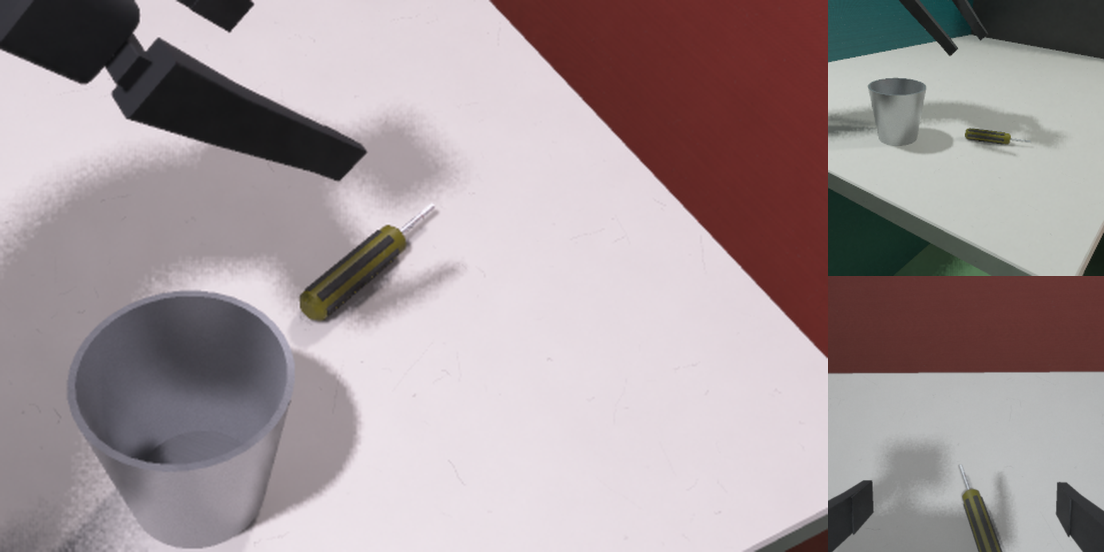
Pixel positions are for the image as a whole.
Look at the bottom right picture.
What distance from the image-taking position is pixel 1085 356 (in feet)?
2.586

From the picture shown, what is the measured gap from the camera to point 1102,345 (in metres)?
0.758

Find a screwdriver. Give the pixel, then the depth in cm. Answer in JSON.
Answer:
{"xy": [981, 527], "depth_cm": 28.8}

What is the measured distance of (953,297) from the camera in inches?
28.32

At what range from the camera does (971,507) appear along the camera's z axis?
30.1 cm

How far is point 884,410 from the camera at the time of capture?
16.56 inches

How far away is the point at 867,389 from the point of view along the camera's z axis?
17.69 inches

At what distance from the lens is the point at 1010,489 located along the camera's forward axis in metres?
0.327
